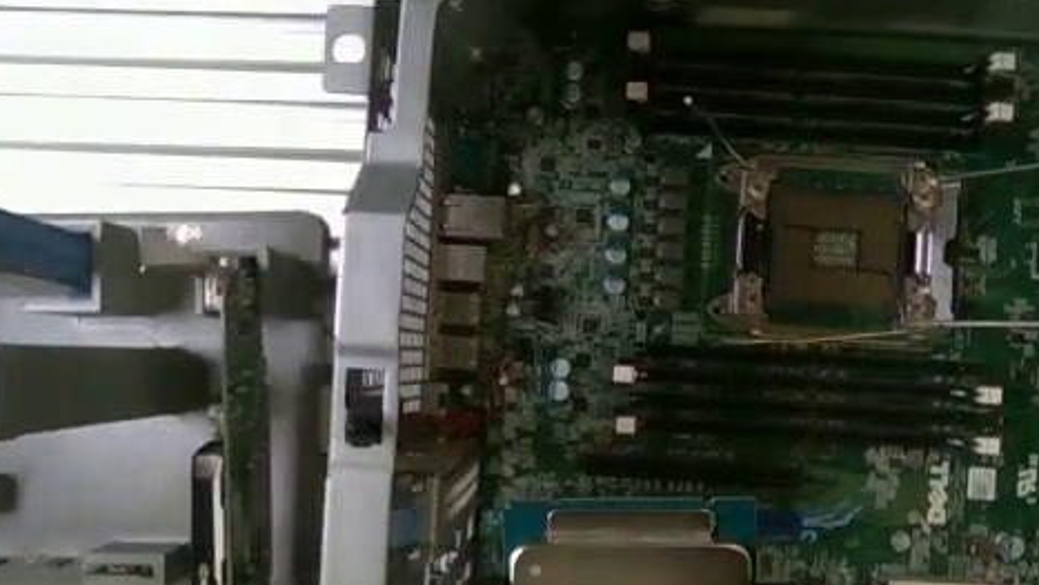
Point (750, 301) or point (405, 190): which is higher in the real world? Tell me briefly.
Of point (750, 301) and point (405, 190), point (405, 190) is higher.
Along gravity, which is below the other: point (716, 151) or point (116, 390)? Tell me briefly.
Of point (716, 151) and point (116, 390), point (716, 151) is lower.
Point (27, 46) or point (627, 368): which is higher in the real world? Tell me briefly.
The one that's higher is point (627, 368).
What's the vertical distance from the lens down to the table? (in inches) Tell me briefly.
The camera is 15.2 inches above the table.
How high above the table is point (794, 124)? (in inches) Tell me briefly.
Measured up from the table, point (794, 124) is at 0.7 inches.
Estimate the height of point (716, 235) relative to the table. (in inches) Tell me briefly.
Relative to the table, the height of point (716, 235) is 0.6 inches.
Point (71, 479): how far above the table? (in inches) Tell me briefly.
Point (71, 479) is 0.0 inches above the table.
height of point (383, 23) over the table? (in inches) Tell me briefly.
Measured up from the table, point (383, 23) is at 6.0 inches.
